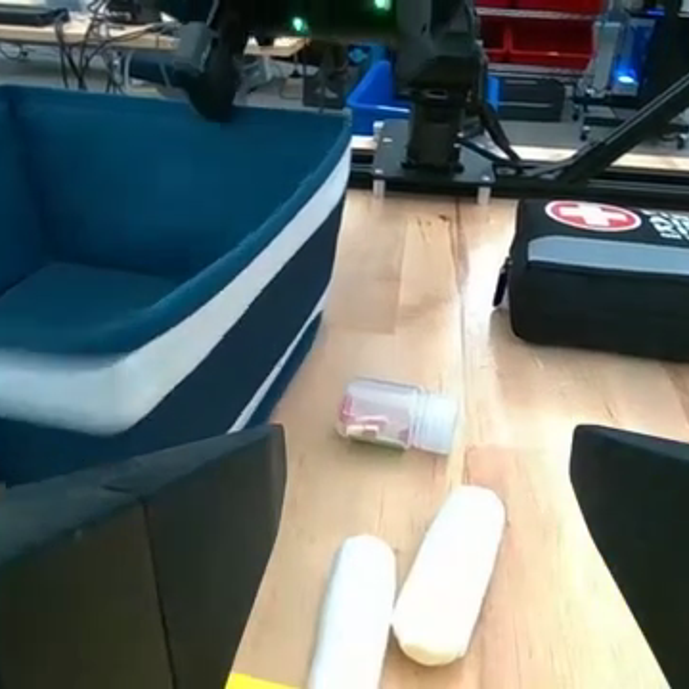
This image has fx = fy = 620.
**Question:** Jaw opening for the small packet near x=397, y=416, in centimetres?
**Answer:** 3.4 cm

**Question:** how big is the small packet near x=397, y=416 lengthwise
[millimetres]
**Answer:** 61 mm

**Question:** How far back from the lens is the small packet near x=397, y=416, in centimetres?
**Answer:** 32.8 cm

